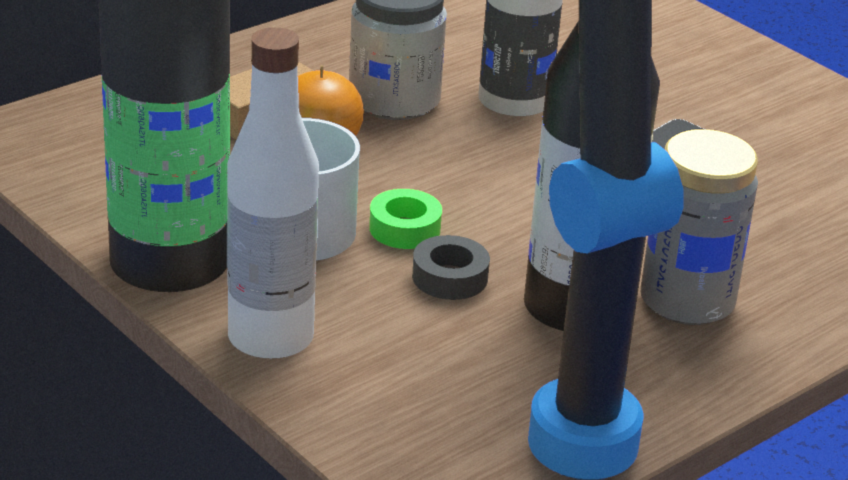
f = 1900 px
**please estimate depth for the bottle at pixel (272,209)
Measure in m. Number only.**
1.24

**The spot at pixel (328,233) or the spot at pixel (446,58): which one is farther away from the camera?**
spot at pixel (446,58)

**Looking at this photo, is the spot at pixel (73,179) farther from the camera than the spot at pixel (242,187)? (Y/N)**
Y

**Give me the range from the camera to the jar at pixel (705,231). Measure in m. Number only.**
1.31

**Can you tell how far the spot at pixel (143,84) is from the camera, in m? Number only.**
1.27

